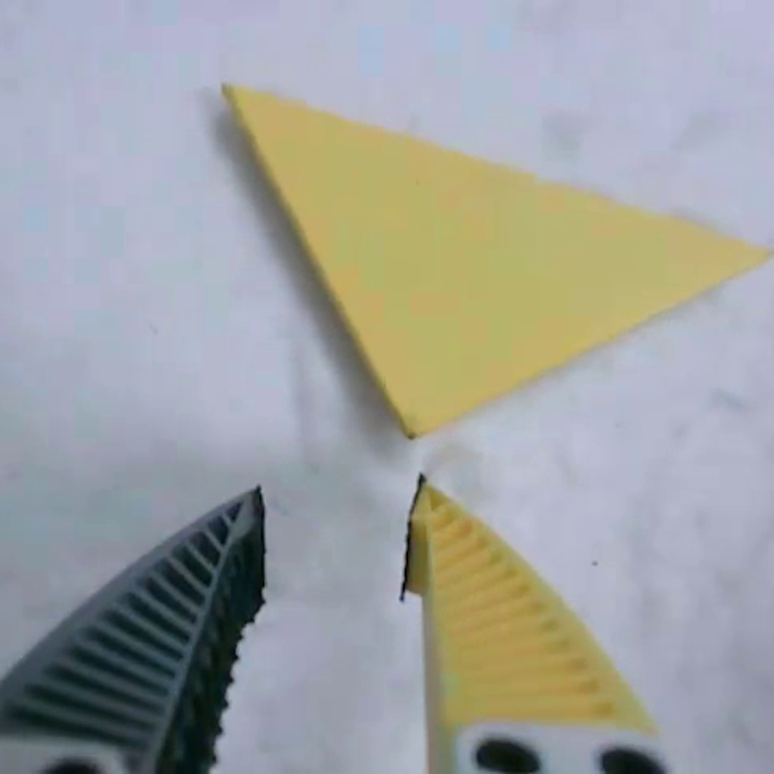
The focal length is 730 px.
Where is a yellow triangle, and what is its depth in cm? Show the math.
Pixel: (473, 273)
Edge pixels: (416, 435), (498, 165)
Apparent size = sqrt((498 - 416)**2 + (435 - 165)**2) = 282 px
Physical size ~ 4.8 cm
Distance from the camera = focal length * physical size / apparent size = 730 * 4.8 / 282 = 12.4 cm
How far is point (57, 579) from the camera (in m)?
0.14
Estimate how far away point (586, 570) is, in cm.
13.8
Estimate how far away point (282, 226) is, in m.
0.13
